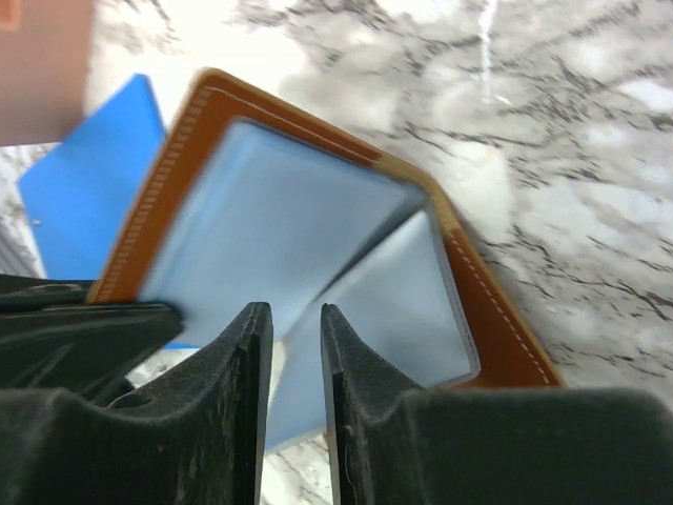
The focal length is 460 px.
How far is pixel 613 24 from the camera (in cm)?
11.3

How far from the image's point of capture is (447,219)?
0.148m

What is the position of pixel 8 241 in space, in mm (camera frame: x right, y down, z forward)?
(-395, -13, 523)

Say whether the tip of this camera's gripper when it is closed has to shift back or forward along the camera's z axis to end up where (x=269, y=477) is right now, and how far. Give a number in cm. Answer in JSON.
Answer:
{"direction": "forward", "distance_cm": 12.0}

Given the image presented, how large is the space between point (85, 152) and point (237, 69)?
0.521ft

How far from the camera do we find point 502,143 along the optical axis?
0.137 metres

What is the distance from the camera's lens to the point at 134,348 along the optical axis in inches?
6.27

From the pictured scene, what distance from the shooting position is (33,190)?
36.0 cm

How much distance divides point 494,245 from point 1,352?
0.529ft

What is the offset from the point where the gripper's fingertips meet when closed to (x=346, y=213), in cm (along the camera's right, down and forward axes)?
(1.7, -3.2, -0.7)

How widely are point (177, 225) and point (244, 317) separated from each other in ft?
0.117

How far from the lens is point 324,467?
232 millimetres

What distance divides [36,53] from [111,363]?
21.1 cm

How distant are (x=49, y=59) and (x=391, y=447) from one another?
322 mm

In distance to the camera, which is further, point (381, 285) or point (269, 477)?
point (269, 477)

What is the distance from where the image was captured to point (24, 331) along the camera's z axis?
137mm

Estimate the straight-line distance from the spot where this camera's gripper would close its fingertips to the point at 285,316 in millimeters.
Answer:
23

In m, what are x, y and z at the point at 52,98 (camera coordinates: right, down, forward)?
(-0.185, -0.100, 0.285)

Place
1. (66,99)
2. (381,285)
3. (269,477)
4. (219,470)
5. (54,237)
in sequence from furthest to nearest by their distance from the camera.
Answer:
1. (54,237)
2. (66,99)
3. (269,477)
4. (381,285)
5. (219,470)

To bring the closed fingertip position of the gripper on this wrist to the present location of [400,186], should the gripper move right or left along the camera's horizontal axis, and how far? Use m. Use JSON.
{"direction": "right", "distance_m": 0.033}

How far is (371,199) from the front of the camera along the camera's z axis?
14.0 centimetres

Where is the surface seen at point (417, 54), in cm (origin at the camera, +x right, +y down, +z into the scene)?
(2.6, -6.3, 14.6)

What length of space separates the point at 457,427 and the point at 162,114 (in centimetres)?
25.3

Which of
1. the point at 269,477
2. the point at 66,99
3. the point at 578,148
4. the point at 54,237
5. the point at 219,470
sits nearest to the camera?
the point at 219,470

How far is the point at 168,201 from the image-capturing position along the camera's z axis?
0.130 meters

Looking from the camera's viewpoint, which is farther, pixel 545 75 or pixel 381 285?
pixel 381 285
